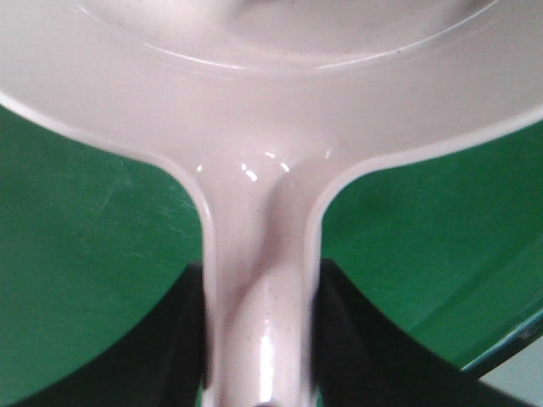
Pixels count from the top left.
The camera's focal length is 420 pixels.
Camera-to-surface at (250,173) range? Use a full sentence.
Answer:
The camera sees the surface at (250,173) at a depth of 11.9 cm.
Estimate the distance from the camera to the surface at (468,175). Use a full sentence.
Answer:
The distance from the camera to the surface at (468,175) is 18.0 cm.
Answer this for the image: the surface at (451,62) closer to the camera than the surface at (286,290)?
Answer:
no
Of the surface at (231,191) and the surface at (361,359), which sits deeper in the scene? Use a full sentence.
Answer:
From the camera's viewpoint, the farther of the surface at (231,191) and the surface at (361,359) is the surface at (231,191).
